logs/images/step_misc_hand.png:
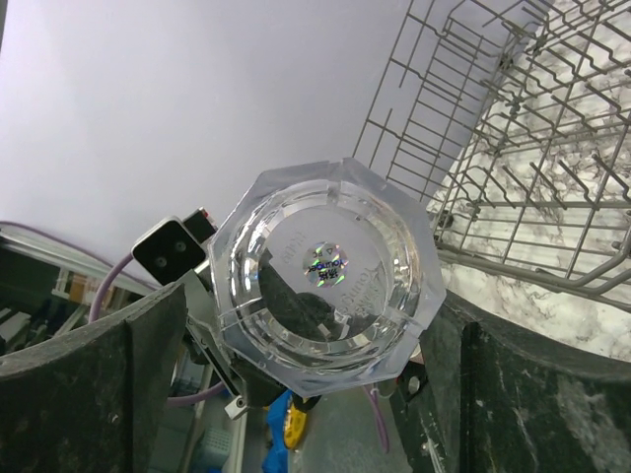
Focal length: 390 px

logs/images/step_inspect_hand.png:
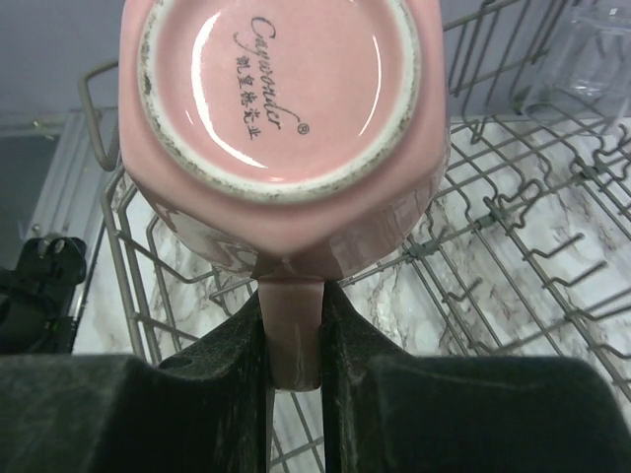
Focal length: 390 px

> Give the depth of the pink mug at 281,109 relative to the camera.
About 8.0 cm.
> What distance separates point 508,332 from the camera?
Point 508,332 sits about 35.5 cm away.
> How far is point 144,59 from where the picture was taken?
Estimated at 7.8 cm.
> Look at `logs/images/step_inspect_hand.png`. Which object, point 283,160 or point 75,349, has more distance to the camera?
point 75,349
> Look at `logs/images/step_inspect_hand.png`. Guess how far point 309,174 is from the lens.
7.8 cm or so.
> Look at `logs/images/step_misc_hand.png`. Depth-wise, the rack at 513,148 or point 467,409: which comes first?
I'd say point 467,409.
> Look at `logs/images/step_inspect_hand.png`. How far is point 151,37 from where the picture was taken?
7.8 cm.
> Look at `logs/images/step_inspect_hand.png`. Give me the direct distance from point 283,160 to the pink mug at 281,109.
1.1 cm
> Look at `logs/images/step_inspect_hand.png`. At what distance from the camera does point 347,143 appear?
Somewhere near 7.9 cm.
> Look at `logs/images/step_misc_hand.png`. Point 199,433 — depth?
Roughly 246.3 cm from the viewpoint.
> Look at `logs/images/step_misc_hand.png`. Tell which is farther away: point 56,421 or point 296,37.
My answer is point 296,37.
